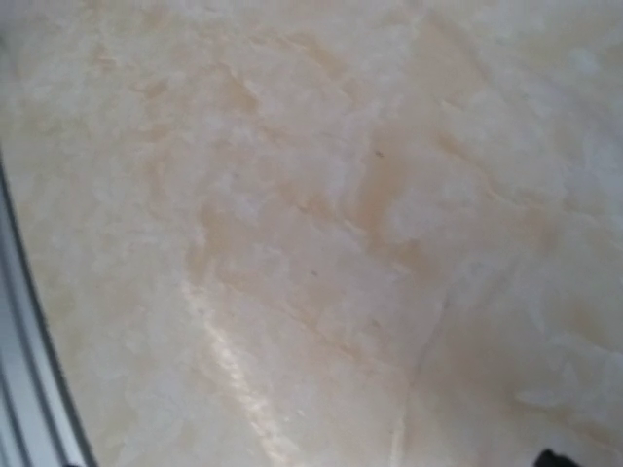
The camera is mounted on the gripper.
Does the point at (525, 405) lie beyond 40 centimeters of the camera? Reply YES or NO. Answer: NO
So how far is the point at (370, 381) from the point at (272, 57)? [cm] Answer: 19.6
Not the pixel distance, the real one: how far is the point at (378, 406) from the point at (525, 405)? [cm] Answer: 6.2
